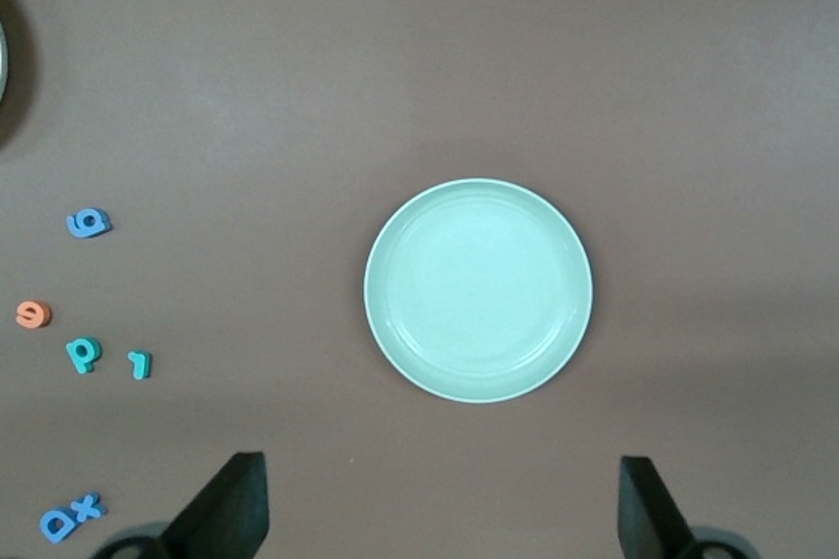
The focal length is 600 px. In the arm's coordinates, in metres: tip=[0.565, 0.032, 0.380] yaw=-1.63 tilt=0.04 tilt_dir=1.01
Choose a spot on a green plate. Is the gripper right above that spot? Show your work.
Green plate: pixel (479, 291)
Going straight down, the gripper lands at: (488, 278)
Offset right in the picture ≈ -0.008 m
Offset up in the picture ≈ -0.013 m
Picture right, in the arm's axes = (cos(yaw), sin(yaw)) = (cos(-1.63), sin(-1.63)) = (-0.059, -0.998)
Picture up, in the arm's axes = (-sin(yaw), cos(yaw)) = (0.998, -0.059)
Move = offset right × picture right + offset up × picture up = -0.008 × (-0.059, -0.998) + (-0.013) × (0.998, -0.059) = (-0.013, 0.009) m
Goal = tip + move = (0.565, 0.032) + (-0.013, 0.009) = (0.552, 0.041) m
Distance to move = √((-0.013)² + 0.009²) = 0.016 m
Lined up (within 0.02 m)? 0.016 < 0.02, so yes
